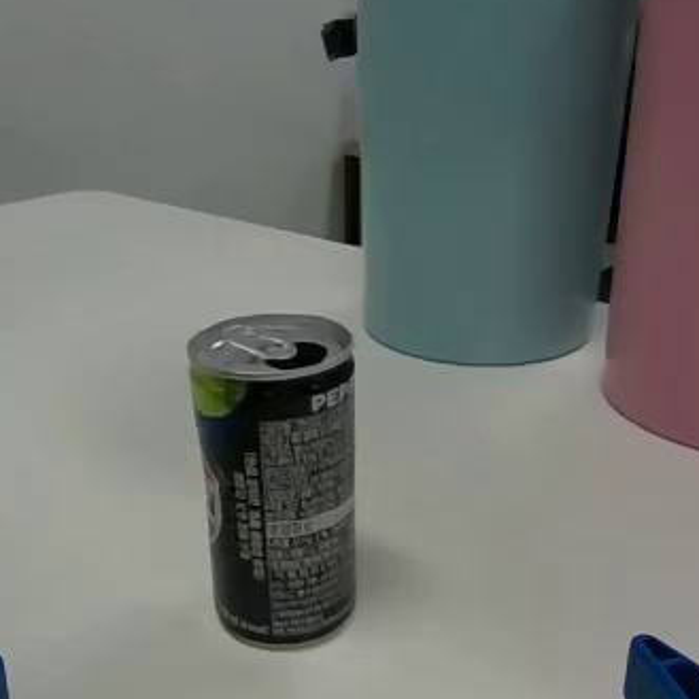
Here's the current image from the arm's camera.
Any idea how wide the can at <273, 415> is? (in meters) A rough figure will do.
Just about 0.05 meters.
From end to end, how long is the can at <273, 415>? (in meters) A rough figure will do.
Roughly 0.11 meters.
